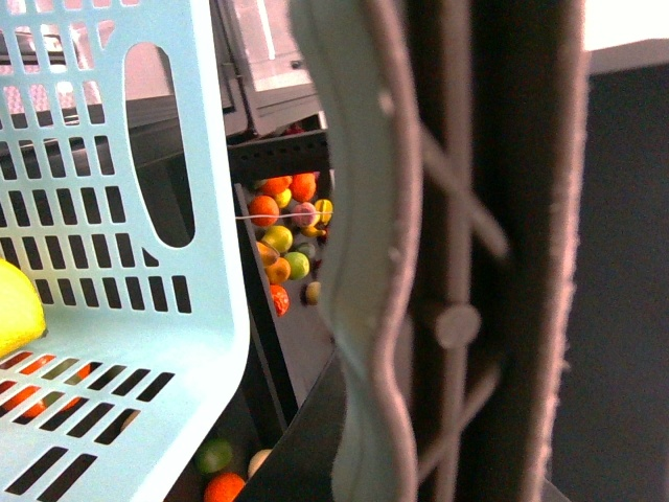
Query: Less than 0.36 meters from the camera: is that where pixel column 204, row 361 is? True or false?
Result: true
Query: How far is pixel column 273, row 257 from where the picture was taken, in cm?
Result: 95.1 centimeters
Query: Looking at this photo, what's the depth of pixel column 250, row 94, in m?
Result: 0.743 meters
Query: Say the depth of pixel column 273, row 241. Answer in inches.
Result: 39.8 inches
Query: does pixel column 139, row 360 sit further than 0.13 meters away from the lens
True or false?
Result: true
